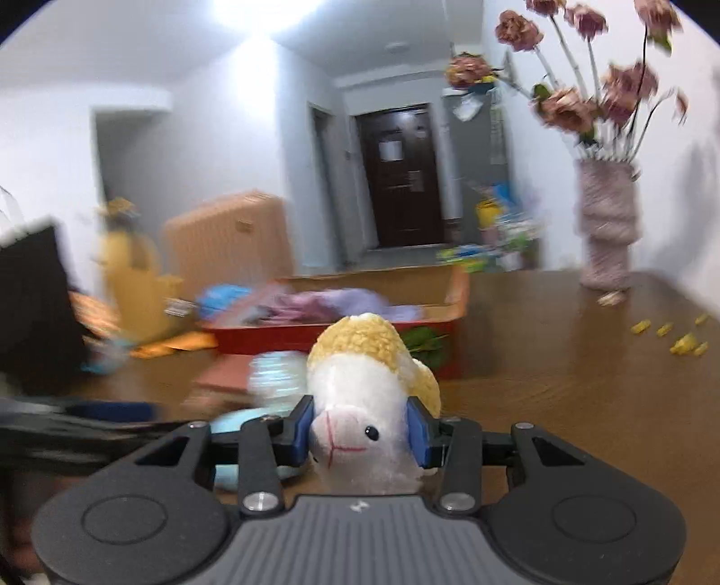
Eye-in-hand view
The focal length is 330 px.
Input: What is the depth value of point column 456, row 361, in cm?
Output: 33.7
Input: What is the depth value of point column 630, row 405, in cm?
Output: 24.0
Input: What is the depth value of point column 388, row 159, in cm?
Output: 449.1
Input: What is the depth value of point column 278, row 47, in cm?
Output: 247.0
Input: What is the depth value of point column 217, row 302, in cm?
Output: 63.3
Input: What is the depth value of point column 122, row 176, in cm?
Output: 318.5
